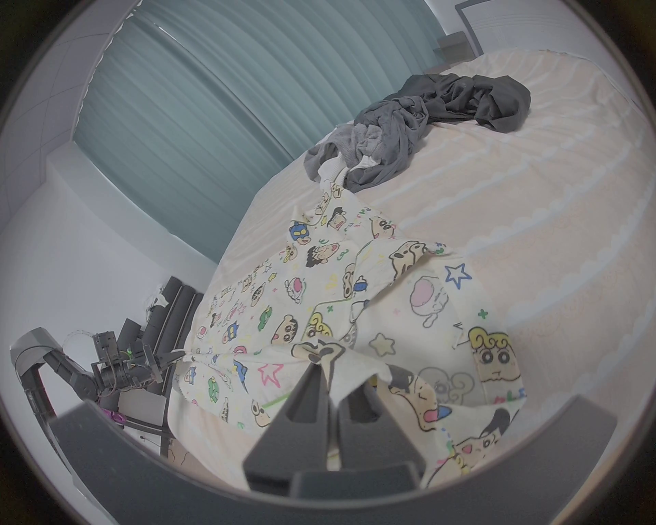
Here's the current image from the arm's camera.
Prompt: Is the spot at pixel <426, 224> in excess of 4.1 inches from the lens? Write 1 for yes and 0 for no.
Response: 1

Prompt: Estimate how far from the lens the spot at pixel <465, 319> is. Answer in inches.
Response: 4.6 inches

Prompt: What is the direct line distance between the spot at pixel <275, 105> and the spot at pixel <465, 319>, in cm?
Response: 158.0 centimetres

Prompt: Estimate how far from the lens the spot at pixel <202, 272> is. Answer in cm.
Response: 196.0 centimetres

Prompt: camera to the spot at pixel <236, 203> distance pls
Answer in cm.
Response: 160.1 centimetres

